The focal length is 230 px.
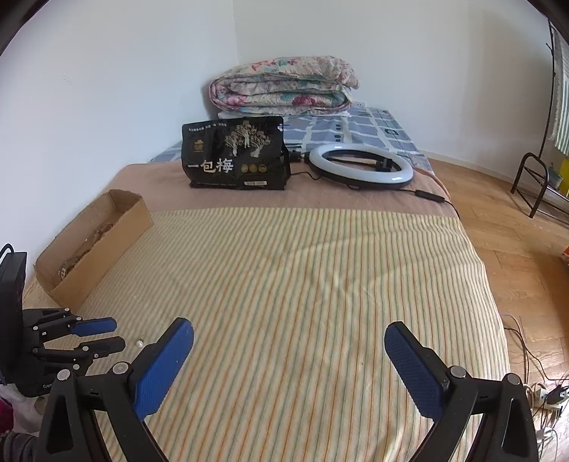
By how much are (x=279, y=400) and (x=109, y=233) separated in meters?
0.36

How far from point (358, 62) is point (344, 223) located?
4.614 ft

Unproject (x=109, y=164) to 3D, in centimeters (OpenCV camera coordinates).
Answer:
(-60.1, -24.5, 61.7)

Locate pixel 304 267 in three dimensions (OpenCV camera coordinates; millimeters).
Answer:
(27, 48, 305)

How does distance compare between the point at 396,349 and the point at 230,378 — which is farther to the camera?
the point at 230,378

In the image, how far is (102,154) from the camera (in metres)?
0.58

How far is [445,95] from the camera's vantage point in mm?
1108

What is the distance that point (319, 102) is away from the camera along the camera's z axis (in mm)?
1021

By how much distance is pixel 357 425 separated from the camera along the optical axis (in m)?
0.15

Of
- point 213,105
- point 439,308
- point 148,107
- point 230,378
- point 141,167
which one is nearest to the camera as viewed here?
point 230,378

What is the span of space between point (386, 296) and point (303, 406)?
16.3 cm

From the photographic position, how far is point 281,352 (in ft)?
0.72

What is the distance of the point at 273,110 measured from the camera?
1093 mm

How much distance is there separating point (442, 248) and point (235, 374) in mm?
340

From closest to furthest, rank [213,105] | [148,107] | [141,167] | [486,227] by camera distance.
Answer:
[141,167]
[148,107]
[486,227]
[213,105]

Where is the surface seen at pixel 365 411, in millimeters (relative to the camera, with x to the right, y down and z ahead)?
(77, 166, 160)

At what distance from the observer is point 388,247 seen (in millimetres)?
318

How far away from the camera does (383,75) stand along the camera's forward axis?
1.18 metres

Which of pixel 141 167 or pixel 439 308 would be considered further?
pixel 141 167

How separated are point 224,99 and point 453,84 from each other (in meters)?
1.48

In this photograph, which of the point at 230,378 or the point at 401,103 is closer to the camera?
the point at 230,378

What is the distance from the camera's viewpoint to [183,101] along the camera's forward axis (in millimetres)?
934

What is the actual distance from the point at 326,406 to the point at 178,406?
0.15m
